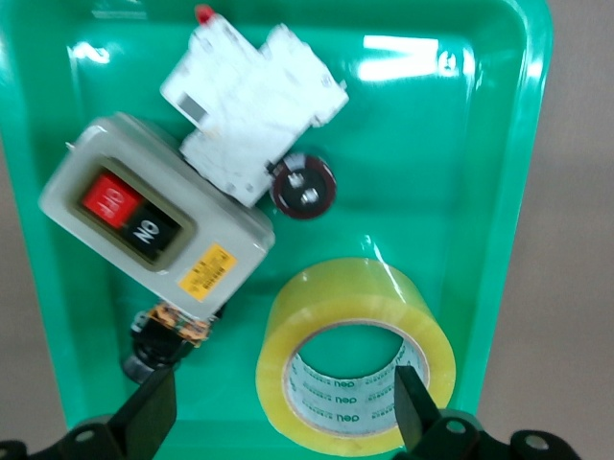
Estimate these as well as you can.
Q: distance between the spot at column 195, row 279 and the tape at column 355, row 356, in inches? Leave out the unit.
5.3
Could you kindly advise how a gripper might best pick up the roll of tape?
Grip its ring wall gently, one finger inside the hole.
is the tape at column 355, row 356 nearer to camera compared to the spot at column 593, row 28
no
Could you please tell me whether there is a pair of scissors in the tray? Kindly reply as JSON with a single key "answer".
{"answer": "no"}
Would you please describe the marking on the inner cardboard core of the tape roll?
The pale core is printed with repeated rows of small green lettering.
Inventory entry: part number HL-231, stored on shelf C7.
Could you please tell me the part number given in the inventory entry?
HL-231
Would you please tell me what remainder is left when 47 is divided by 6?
5
